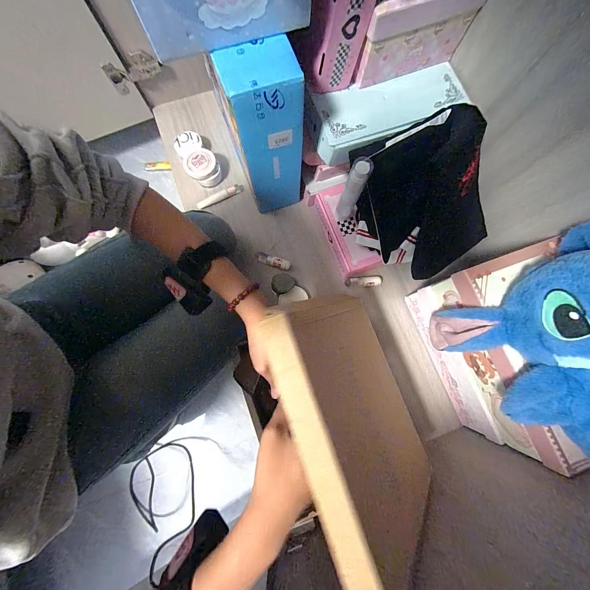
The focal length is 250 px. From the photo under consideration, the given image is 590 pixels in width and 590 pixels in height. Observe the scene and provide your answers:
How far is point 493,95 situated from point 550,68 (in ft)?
0.29

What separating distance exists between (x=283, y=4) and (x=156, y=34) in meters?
0.15

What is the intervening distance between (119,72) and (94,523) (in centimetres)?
97.3

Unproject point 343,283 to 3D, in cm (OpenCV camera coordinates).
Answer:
(10.5, -2.5, 54.8)

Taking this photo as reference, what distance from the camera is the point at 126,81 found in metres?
0.54

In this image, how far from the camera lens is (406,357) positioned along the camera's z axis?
564 mm

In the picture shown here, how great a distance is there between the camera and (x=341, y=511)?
23.3 cm

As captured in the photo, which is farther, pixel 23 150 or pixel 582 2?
pixel 582 2

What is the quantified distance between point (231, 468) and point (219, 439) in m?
0.07

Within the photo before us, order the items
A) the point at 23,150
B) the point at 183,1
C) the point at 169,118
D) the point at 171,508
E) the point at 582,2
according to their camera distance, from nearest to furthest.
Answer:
the point at 23,150 < the point at 183,1 < the point at 582,2 < the point at 171,508 < the point at 169,118

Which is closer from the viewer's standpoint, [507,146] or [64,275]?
[64,275]

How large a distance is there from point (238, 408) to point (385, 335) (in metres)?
0.39

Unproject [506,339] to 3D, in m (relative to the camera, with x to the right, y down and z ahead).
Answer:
(0.273, 0.057, 0.327)

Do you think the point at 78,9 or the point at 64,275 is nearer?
the point at 64,275

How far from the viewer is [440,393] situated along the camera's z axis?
0.53 m

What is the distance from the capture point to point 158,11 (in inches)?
10.54

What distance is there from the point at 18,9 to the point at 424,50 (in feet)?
2.27

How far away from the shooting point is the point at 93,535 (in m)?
0.56

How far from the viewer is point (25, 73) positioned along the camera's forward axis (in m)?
0.52

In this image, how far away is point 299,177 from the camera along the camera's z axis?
524 mm

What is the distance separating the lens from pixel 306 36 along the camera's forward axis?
356mm

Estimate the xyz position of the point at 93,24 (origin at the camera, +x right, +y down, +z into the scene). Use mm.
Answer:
(-358, -480, 450)

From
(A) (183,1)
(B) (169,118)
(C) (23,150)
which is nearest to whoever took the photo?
(C) (23,150)
